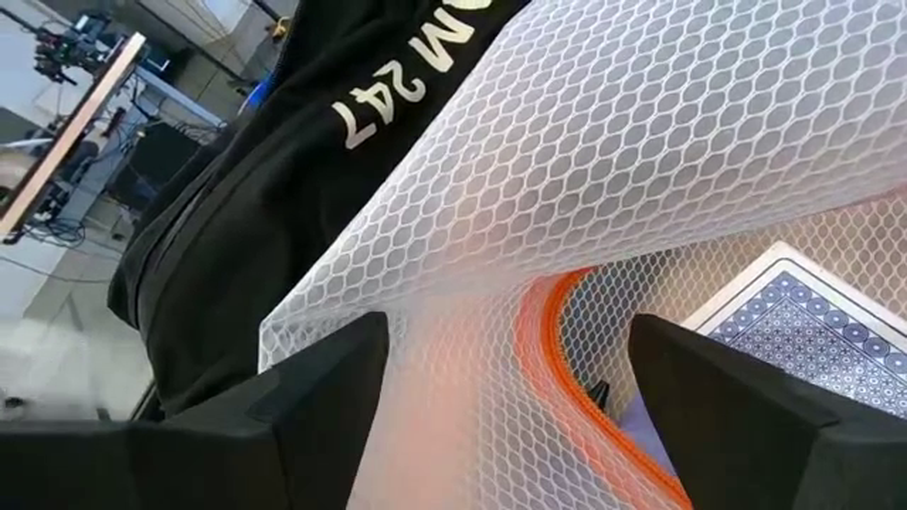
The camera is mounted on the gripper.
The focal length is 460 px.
Give me the side offset to the patterned card box at (794, 319), measured from the fingertips. In mm, please. No need to be exact. Tell me briefly. Answer: 110 mm to the right, roughly.
Forward gap along the approach axis between gripper tips and the patterned card box at (794, 319) in mm? No need to be exact. Tell me briefly. Answer: 49 mm ahead.
